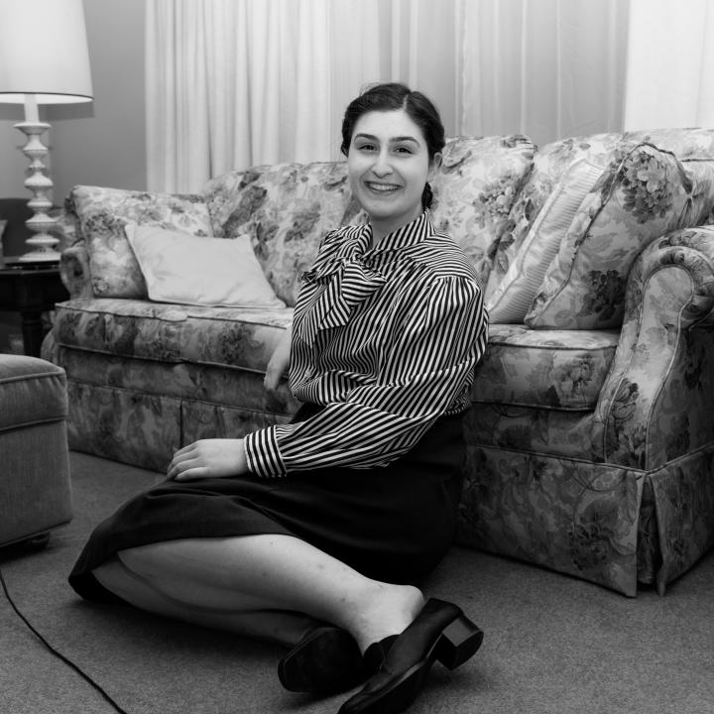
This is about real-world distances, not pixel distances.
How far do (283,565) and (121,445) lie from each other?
1425 millimetres

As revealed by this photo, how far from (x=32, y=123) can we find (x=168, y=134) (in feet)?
1.84

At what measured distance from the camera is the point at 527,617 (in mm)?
1619

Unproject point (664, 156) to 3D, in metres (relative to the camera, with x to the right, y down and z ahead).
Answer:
(0.57, -0.37, 1.73)

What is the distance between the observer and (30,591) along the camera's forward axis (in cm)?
177

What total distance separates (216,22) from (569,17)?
1.54 meters

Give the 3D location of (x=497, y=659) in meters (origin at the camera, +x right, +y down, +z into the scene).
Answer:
(0.22, 0.47, 1.46)

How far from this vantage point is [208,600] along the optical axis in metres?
1.47

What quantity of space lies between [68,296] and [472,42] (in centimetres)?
159

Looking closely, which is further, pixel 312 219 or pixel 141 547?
pixel 312 219

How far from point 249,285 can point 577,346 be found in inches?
51.0

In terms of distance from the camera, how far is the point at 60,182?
4711 mm

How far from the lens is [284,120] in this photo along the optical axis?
358cm

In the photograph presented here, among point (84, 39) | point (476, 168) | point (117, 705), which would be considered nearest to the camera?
point (117, 705)

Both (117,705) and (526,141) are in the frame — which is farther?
(526,141)

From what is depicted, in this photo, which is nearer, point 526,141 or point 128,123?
point 526,141

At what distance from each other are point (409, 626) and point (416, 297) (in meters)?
0.53

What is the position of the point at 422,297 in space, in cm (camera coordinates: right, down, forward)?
(11, -10, 155)

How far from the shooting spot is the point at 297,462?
1.52 m

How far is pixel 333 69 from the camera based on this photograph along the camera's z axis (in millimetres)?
3387

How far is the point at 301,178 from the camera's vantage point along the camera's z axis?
2.99 meters

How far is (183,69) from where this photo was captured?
3.86 meters

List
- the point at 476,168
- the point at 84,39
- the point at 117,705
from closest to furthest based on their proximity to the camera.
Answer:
1. the point at 117,705
2. the point at 476,168
3. the point at 84,39
